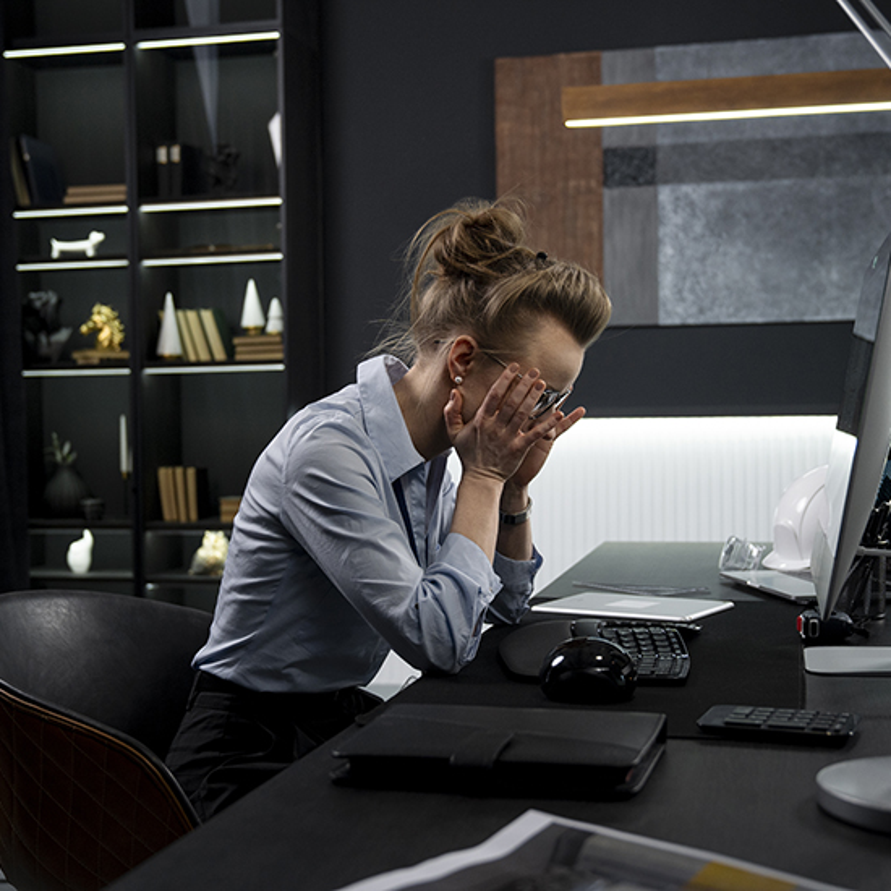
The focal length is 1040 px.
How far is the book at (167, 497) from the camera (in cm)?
396.9
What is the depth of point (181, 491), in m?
3.973
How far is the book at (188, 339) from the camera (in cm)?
394.1
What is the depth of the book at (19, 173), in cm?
402.3
